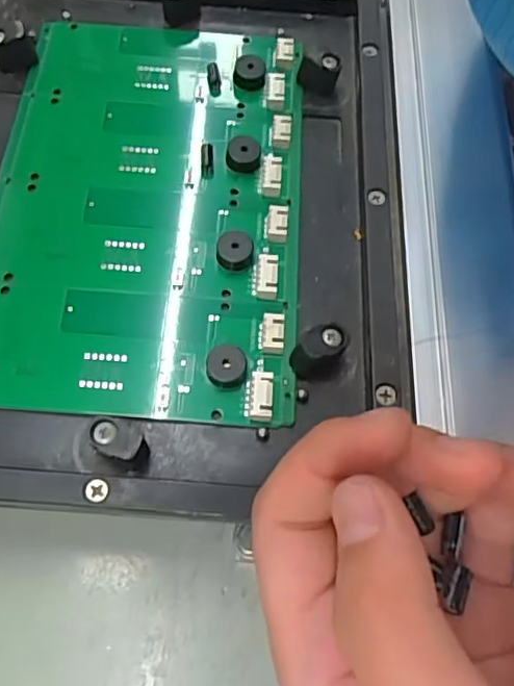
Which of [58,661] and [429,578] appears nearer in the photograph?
[429,578]

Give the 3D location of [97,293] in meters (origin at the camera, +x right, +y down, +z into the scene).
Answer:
(-0.058, -0.018, 0.215)

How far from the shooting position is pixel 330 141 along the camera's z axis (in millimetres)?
257

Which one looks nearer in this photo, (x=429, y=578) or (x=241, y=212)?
(x=429, y=578)

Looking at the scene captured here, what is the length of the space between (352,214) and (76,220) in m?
0.109

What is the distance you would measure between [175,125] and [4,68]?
0.269ft

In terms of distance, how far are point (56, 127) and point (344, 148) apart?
12.2cm

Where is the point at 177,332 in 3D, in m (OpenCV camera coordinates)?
(-0.028, -0.004, 0.210)

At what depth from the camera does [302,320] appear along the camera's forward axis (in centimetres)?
21.8

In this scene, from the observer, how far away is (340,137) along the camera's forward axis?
25.7 centimetres

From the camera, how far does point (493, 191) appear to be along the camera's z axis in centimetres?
27.0

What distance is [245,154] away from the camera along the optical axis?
0.778 feet

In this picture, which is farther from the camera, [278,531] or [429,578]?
[278,531]

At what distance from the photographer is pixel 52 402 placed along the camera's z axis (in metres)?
0.199

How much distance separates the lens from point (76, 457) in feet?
0.630

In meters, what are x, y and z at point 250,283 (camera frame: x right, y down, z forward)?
(-0.003, -0.022, 0.221)

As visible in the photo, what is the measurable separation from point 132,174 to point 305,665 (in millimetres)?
186

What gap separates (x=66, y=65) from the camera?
260 millimetres

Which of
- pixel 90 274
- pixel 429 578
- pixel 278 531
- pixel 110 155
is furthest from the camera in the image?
pixel 110 155

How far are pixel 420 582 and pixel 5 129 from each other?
23.6 cm

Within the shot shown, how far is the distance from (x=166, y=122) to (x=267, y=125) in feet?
0.141

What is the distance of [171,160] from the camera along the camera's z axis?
0.240 meters

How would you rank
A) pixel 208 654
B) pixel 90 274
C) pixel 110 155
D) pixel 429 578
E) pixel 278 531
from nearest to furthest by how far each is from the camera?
pixel 429 578
pixel 278 531
pixel 90 274
pixel 110 155
pixel 208 654
